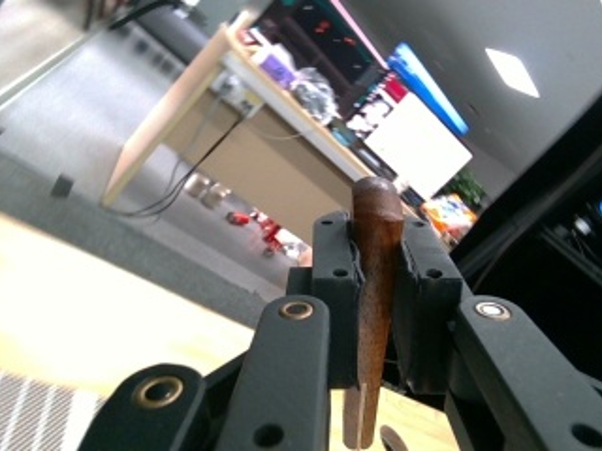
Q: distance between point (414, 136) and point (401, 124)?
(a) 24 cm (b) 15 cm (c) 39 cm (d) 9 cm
(d)
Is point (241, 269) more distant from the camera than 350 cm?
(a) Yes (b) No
(b)
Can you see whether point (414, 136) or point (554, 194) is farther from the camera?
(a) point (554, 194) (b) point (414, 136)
(b)
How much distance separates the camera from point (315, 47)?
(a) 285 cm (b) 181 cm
(b)
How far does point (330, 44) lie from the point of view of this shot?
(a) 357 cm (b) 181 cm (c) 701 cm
(b)
